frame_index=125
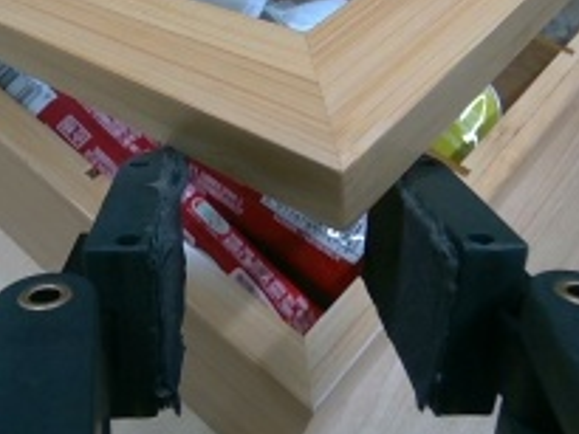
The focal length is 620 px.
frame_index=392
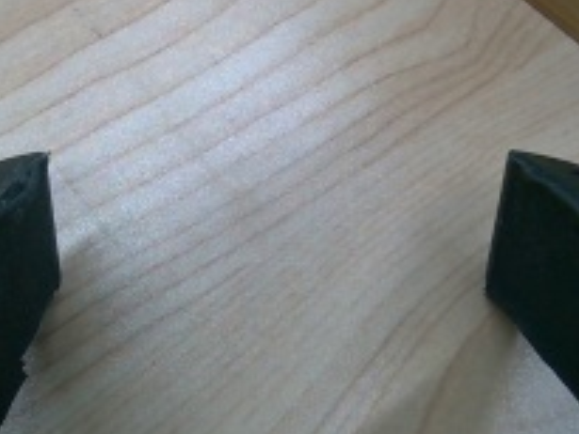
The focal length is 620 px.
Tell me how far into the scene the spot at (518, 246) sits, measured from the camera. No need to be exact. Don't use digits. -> nine centimetres
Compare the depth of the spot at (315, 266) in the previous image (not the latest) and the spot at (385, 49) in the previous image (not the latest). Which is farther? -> the spot at (315, 266) in the previous image (not the latest)
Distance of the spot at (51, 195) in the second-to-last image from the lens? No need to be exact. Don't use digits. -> sixteen centimetres
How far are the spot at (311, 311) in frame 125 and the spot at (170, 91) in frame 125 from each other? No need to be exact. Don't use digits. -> ten centimetres
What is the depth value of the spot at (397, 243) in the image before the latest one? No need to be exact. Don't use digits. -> nine centimetres
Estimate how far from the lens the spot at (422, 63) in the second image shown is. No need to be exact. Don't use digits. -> twelve centimetres
